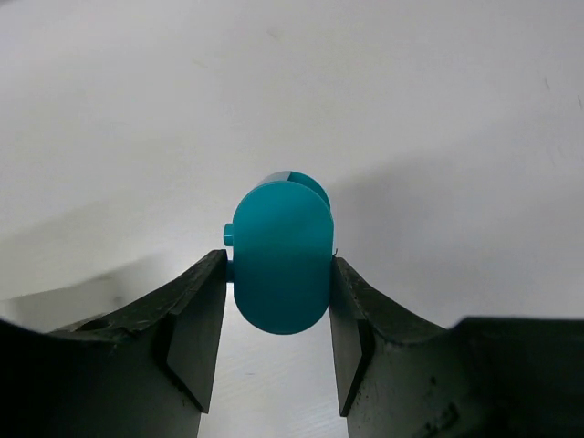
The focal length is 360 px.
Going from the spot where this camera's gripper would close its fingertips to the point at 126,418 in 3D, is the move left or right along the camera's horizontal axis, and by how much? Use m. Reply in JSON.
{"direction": "left", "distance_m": 0.024}

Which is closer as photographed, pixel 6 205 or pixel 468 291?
pixel 468 291

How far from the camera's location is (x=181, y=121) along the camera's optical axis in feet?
1.169

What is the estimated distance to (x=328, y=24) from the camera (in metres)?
0.356

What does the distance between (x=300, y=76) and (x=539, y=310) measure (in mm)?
321

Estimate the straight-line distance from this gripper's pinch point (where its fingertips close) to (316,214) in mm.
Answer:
31

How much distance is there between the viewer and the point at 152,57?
361mm

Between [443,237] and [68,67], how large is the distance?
41.3 centimetres

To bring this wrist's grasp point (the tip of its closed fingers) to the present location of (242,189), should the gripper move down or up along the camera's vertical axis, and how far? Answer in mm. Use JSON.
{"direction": "up", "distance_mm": 49}

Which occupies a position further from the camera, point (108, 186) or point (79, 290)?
point (108, 186)

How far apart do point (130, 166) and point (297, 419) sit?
0.966ft

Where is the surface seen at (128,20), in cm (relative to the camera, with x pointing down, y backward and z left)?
(-20.7, -36.4, 16.8)

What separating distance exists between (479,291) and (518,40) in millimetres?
248

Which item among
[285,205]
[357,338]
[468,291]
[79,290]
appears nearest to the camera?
[357,338]

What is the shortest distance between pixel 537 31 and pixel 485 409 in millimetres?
434

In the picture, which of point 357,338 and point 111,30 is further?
point 111,30

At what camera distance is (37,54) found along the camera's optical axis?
36.6 cm

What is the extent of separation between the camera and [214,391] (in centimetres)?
34.1

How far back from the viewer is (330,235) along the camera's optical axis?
0.130 m

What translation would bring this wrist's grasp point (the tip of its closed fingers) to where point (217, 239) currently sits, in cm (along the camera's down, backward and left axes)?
(0.0, -19.9, 6.6)

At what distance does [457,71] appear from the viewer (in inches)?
13.72

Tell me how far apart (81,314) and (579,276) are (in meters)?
0.448

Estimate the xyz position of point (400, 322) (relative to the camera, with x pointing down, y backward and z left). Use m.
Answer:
(0.022, -0.078, -0.024)

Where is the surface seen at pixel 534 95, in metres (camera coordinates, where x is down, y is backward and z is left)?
(-0.123, -0.344, -0.235)

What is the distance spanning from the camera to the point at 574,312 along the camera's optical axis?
332 mm

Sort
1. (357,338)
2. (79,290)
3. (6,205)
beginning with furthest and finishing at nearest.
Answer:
(6,205) > (79,290) > (357,338)

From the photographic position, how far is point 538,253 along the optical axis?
1.103 ft
